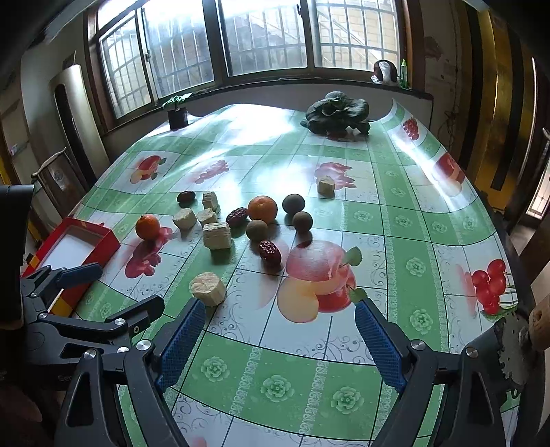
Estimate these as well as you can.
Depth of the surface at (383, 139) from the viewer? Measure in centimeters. Roughly 40.8 cm.
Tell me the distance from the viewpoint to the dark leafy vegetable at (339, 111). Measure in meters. Roughly 0.410 m.
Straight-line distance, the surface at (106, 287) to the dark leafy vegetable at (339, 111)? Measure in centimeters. Roughly 55.3 cm.
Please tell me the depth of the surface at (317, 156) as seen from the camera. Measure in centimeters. Roughly 35.9 cm.
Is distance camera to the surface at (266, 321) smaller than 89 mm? No.
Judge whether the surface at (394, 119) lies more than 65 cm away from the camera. No.
